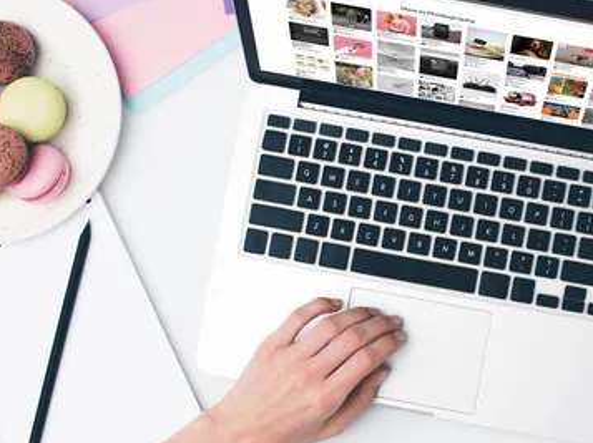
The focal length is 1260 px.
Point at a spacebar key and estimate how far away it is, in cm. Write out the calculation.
Position in the image: (414, 271)
Endpoints: (352, 261), (477, 281)
Span in the image = √((477 − 352)² + (281 − 261)²) = 127 px
Actual span ≈ 9.1 cm
Distance from the camera = focal length × actual span / span in the image = 1260 × 9.1 / 127 = 90.3 cm
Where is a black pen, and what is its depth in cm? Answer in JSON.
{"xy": [58, 345], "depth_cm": 93.0}
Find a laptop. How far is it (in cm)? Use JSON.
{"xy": [449, 178], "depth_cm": 91.3}
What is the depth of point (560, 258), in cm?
90.7
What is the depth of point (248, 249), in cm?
91.1
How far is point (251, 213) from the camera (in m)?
0.91
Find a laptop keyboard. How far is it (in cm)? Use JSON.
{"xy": [439, 214], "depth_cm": 91.0}
